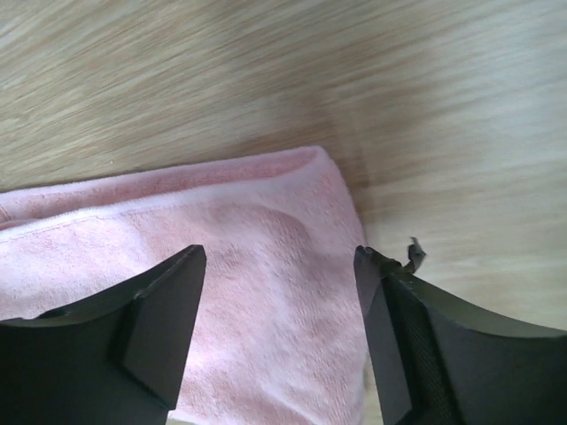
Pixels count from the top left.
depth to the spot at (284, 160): 15.4 cm.
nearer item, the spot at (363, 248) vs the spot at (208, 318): The spot at (363, 248).
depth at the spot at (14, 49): 16.2 cm.
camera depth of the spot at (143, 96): 15.8 cm.
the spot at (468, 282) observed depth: 16.4 cm.
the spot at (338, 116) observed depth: 14.0 cm.
